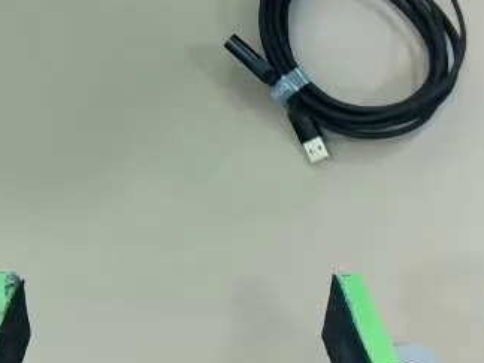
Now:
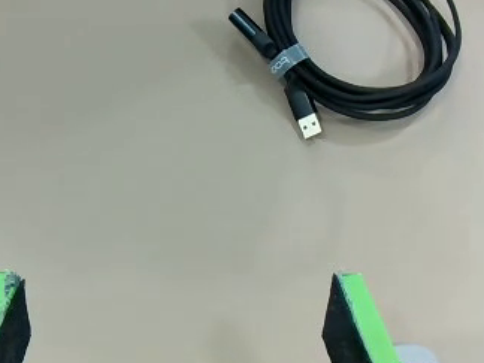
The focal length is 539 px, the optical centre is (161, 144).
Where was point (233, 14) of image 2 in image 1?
[229, 41]
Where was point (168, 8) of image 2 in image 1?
[160, 36]
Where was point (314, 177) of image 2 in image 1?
[323, 201]
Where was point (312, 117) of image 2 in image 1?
[318, 140]
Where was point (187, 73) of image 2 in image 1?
[186, 106]
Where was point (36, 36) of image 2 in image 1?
[28, 81]
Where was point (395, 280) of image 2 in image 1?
[408, 295]
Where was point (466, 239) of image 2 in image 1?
[478, 246]
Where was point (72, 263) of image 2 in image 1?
[92, 311]
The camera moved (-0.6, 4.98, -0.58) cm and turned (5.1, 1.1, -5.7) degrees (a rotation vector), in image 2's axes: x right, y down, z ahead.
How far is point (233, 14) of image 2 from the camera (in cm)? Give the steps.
Match in image 1: (229, 41)
Lens distortion: small
Corrected for the turn = (229, 41) rotated by (-5.1, -1.1, 5.7) degrees = (225, 97)
Shift in y = 97 - 14 = 83 px
Pixels from centre = 97 - 144 = -47 px
Depth = (focal length · move down - pixels from centre · move ahead) / shift = (539 · 4.98 - (-47) · (-0.58)) / 83 = (2684.22 - 27.26) / 83 = 2656.96 / 83 = 32.0 cm
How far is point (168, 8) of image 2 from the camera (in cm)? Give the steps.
Match in image 1: (160, 36)
Lens distortion: small
Corrected for the turn = (160, 36) rotated by (-5.1, -1.1, 5.7) degrees = (158, 85)
Shift in y = 85 - 8 = 77 px
Pixels from centre = 85 - 144 = -59 px
Depth = (focal length · move down - pixels from centre · move ahead) / shift = (539 · 4.98 - (-59) · (-0.58)) / 77 = (2684.22 - 34.22) / 77 = 2650 / 77 = 34.4 cm
